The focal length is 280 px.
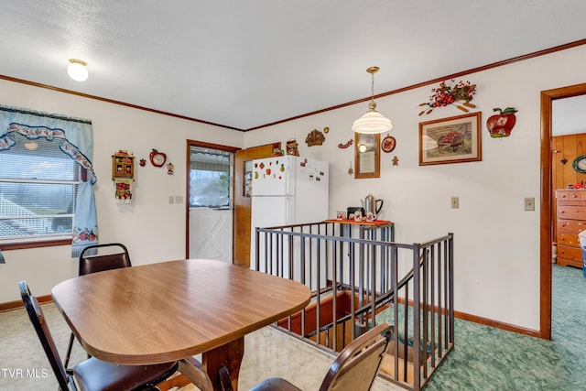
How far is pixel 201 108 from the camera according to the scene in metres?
3.88

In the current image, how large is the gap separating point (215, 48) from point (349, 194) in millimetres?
2260

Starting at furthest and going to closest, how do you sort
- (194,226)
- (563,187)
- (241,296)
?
(563,187), (194,226), (241,296)

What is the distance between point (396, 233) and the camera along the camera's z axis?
127 inches

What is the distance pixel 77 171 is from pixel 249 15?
2.80 m

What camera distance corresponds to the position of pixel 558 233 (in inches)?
193

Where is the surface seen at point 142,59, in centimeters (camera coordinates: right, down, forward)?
(-135, -122, 252)

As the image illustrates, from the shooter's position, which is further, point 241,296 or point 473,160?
point 473,160

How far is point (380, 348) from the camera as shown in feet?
2.63

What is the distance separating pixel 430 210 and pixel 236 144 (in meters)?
3.33

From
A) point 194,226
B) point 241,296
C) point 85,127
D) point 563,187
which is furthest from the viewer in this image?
point 563,187

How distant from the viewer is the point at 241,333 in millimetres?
927

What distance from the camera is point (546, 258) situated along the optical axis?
7.63 ft

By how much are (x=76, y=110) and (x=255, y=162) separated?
217 cm

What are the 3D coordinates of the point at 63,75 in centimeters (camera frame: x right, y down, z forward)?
(-234, -122, 287)

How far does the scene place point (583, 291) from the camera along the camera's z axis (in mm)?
3459

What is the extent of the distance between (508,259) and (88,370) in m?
3.10

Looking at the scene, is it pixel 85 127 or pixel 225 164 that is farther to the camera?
pixel 225 164

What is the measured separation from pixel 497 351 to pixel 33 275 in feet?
14.6

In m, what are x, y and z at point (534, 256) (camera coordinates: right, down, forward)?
(2.05, 0.52, 2.39)

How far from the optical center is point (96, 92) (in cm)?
328

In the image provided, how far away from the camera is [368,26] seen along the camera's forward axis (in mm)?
2025

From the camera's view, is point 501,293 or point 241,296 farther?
point 501,293
